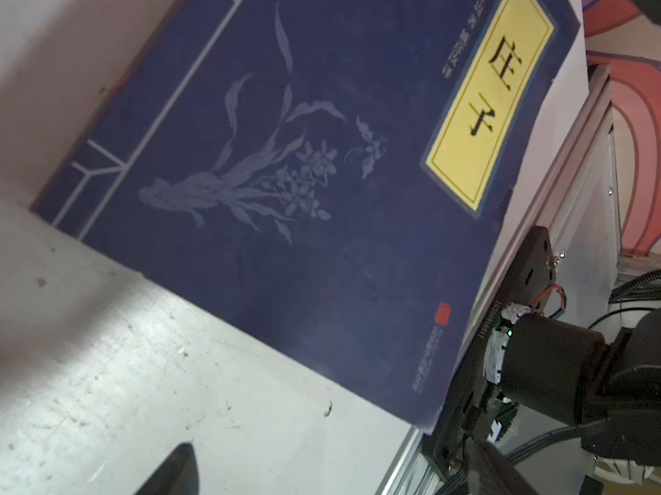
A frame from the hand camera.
how much up/down does the arm need to go, in the gripper's frame, to face the yellow label straight on
Use centimeters.
Answer: 5.3cm up
Gripper needs to go left or right to reach the yellow label?
Answer: right
Tool tip moves 6cm along its heading. Still short of the yellow label afterwards? Return a boolean.
Answer: true
